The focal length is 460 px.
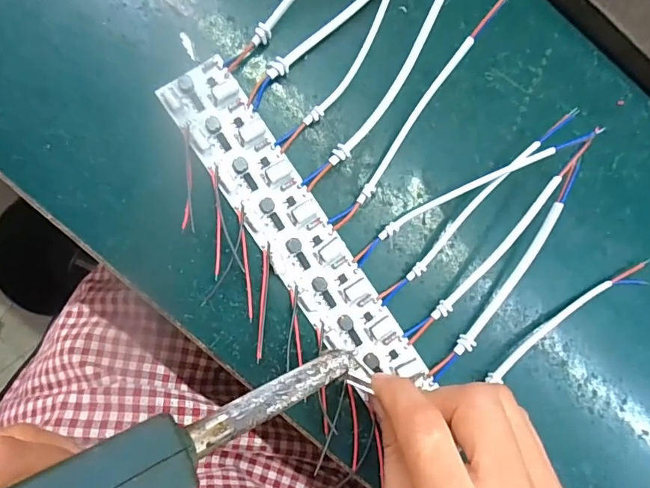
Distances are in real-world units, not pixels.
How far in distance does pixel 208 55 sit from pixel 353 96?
7.8cm

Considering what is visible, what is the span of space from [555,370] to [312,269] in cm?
14.8

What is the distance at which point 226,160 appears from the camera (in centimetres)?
22.9

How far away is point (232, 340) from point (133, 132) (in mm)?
115

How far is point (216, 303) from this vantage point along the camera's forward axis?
22.9cm

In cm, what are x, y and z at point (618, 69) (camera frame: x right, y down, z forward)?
(17.1, -10.2, 27.6)

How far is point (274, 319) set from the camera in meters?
0.233

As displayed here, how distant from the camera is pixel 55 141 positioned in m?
0.217

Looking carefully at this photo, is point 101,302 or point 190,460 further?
point 101,302

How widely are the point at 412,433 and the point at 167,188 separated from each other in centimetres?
15.8

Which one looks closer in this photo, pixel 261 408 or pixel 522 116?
pixel 261 408

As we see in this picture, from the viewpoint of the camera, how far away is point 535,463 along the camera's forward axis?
19.0 cm

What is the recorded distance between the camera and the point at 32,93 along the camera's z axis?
8.51 inches

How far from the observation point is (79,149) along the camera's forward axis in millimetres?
218

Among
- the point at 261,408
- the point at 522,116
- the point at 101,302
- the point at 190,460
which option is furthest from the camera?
the point at 101,302

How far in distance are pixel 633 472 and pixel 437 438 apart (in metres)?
0.165

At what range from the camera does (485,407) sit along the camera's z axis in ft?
0.622

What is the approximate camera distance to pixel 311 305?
0.236 meters

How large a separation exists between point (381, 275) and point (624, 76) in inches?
7.40

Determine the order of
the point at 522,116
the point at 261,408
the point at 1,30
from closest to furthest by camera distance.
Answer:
the point at 261,408 < the point at 1,30 < the point at 522,116

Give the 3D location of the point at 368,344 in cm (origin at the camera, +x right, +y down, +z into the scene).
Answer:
(2.2, 5.3, 24.1)

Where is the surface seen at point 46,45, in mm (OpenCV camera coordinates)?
(-136, -97, 216)

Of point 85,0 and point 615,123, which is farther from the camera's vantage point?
point 615,123
